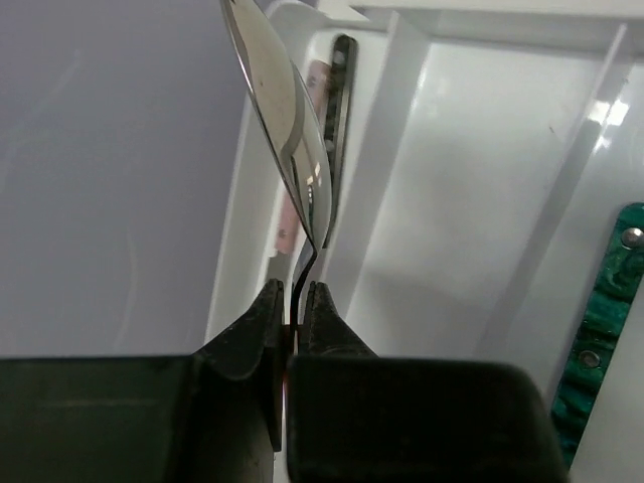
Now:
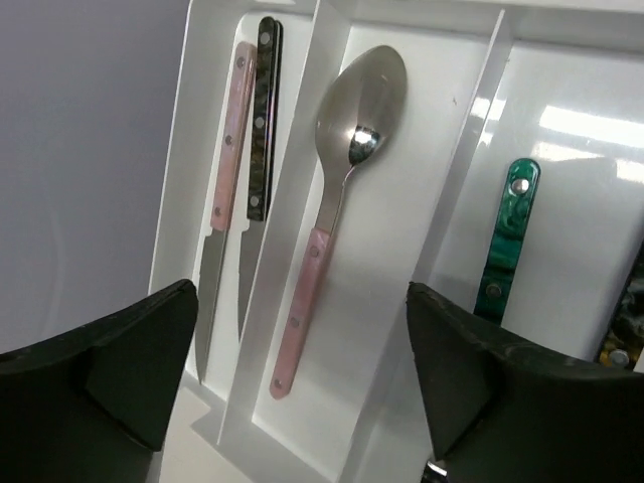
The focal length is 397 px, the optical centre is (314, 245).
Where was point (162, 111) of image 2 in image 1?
[234, 129]
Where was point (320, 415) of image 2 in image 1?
hidden
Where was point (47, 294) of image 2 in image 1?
[121, 303]
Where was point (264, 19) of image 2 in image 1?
[338, 38]
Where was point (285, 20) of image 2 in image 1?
[359, 37]
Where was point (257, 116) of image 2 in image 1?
[325, 138]
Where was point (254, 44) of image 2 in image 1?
[326, 63]
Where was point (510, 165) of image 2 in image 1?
[621, 210]
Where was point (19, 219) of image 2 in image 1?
[98, 234]
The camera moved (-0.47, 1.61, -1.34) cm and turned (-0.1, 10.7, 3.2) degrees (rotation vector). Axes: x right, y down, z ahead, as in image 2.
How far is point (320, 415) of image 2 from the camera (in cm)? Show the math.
In image 1: hidden, so can't triangulate
Estimated depth ≈ 24.1 cm
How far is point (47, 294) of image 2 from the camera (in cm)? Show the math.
In image 1: (121, 303)
Lens distortion: small
Without the rotation = (121, 303) rotated by (0.1, -10.7, -3.2) degrees = (23, 323)
Disparity in y = 323 - 294 = 29 px
Pixels from centre = 323 - 245 = 78 px
Depth = (focal length · move down - pixels from centre · move ahead) / disparity = (397 · 1.61 - 78 · (-1.34)) / 29 = (639.17 - (-104.52)) / 29 = 743.69 / 29 = 25.6 cm
